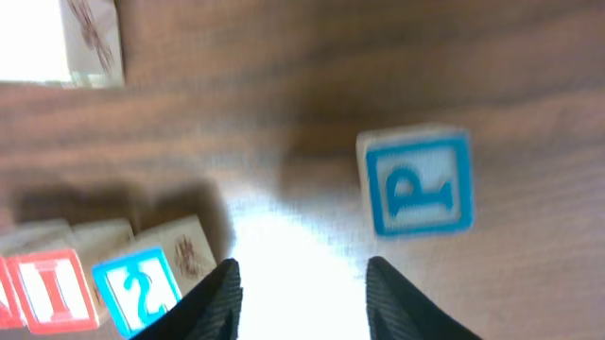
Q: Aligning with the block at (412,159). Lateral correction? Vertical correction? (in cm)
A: 3.3 right; 3.7 up
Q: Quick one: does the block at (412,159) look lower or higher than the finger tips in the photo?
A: higher
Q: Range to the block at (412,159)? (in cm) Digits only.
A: 8.9
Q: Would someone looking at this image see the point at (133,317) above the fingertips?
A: no
